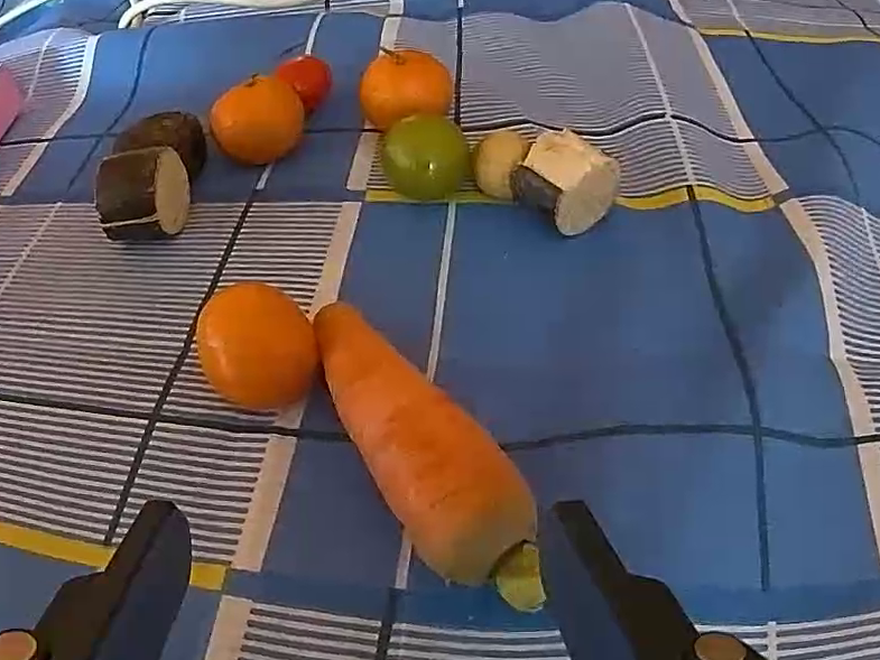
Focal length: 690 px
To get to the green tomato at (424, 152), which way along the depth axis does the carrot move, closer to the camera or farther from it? farther
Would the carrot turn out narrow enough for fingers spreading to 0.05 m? yes
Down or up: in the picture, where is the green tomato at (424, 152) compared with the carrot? up
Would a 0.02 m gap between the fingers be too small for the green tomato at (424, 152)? yes
